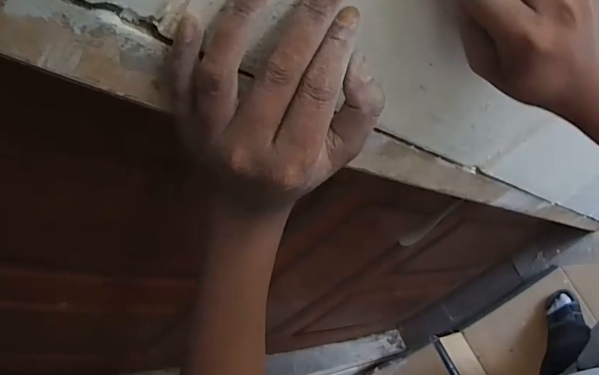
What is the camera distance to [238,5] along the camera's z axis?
6.45 inches

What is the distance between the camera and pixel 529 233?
125.0 centimetres

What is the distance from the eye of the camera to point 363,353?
1.462 metres

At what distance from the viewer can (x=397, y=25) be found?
0.219 m

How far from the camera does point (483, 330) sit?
4.443 feet

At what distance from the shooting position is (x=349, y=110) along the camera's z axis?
0.214m

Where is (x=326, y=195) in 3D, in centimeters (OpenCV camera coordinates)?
(3.4, 1.0, 57.7)

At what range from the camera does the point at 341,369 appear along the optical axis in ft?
4.675

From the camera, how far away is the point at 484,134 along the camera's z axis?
350mm

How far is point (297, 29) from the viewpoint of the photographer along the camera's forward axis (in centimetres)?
17.4
